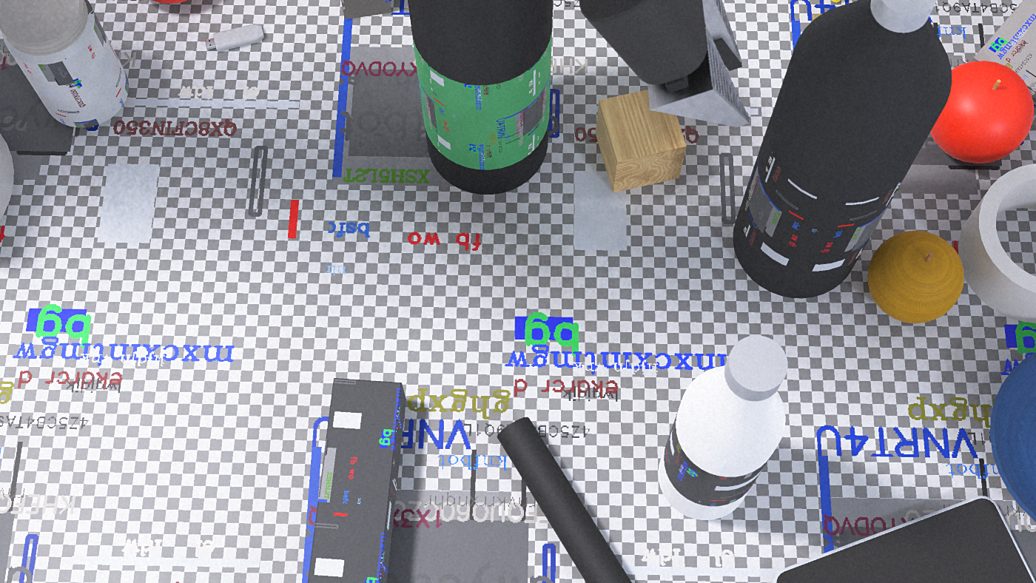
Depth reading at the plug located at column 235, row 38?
1043 mm
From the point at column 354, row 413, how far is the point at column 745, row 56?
399 mm
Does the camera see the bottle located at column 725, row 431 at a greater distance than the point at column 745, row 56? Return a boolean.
false
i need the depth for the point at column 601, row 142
1001 mm
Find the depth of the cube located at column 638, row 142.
963 mm
